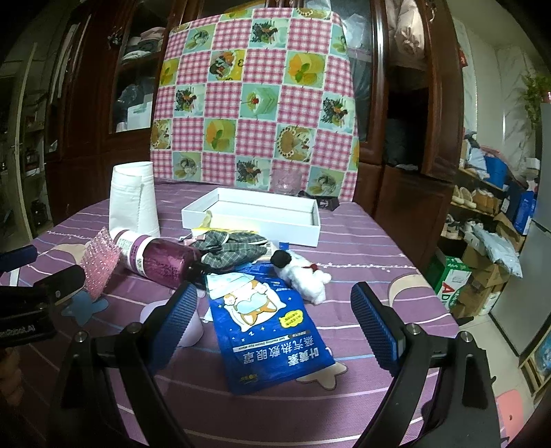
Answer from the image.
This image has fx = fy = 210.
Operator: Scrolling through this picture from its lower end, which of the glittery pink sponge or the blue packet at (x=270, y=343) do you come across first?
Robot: The blue packet.
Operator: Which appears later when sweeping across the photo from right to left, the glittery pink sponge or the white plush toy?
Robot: The glittery pink sponge.
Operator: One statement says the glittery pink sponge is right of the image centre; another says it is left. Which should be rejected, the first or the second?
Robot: The first.
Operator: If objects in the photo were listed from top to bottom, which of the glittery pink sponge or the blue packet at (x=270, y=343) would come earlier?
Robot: The glittery pink sponge.
